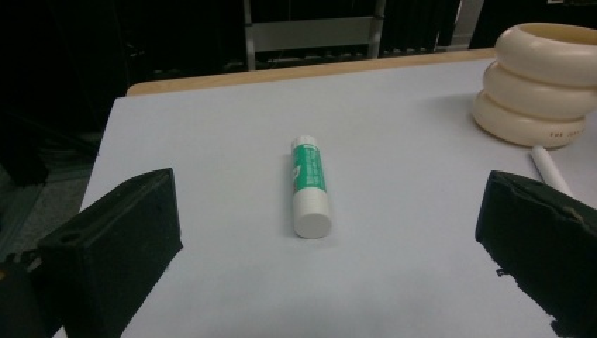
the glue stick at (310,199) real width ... 21mm
